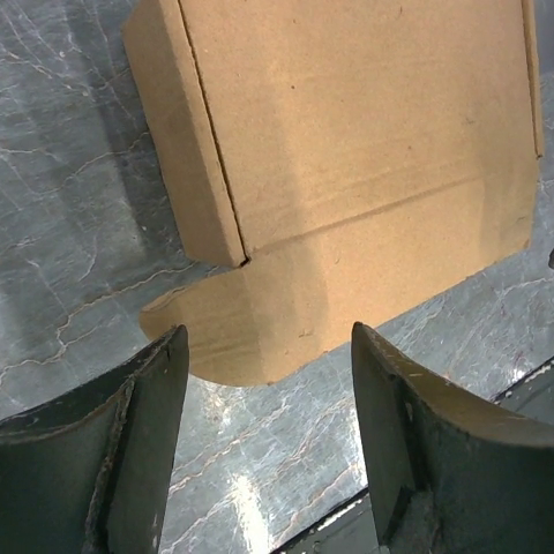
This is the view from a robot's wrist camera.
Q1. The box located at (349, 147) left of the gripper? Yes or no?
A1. No.

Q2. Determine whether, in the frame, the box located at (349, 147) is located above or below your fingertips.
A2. Above.

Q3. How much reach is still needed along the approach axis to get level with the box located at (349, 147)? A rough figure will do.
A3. 6 cm.

